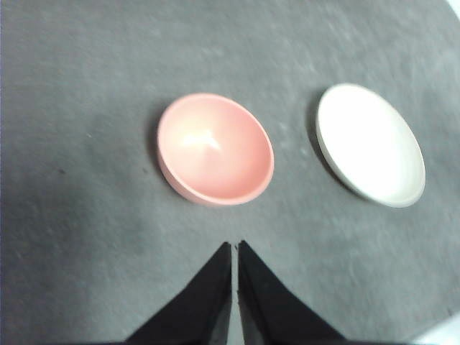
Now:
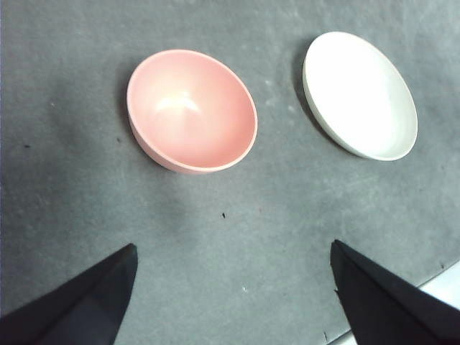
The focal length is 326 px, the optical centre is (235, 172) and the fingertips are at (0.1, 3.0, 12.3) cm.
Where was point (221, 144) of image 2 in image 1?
[238, 179]
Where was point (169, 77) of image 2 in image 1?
[195, 118]
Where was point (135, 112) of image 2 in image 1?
[163, 147]
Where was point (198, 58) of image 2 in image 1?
[222, 102]
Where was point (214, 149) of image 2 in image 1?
[231, 183]
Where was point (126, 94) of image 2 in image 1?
[156, 130]
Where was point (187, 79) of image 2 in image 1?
[211, 120]
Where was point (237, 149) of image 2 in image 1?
[253, 184]
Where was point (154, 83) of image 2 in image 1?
[182, 122]
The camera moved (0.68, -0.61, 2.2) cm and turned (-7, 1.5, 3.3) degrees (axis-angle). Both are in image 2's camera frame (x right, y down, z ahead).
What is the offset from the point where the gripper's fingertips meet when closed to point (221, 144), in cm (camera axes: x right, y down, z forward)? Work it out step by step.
Same point in image 1: (238, 179)
Lens distortion: small
Corrected for the turn = (238, 179) rotated by (7, -1.5, -3.3) degrees = (229, 139)
Parallax in x = 229 − 221 = 8 px, too small to triangulate
Depth by eye ≈ 33.1 cm
Right of the camera = (x − centre x) × depth / focal length = (221 − 235) × 33.1 / 326 = -1.4 cm
Down from the camera = (y − centre y) × depth / focal length = (144 − 172) × 33.1 / 326 = -2.8 cm
Offset = (right, down, depth) − fingertips = (-1.4, -2.8, 33.1) − (0.1, 3.0, 12.3) = (-1.5, -5.8, 20.8) cm
Between the fingers? no
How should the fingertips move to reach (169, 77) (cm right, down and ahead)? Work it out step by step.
Same point in image 1: (195, 118)
Lens distortion: small, but the point shifts too little to triangulate reliably
Depth by eye ≈ 31.6 cm
Right of the camera = (x − centre x) × depth / focal length = (169 − 235) × 31.6 / 326 = -6.4 cm
Down from the camera = (y − centre y) × depth / focal length = (77 − 172) × 31.6 / 326 = -9.2 cm
Offset = (right, down, depth) − fingertips = (-6.4, -9.2, 31.6) − (0.1, 3.0, 12.3) = (-6.5, -12.2, 19.3) cm
Between the fingers? no
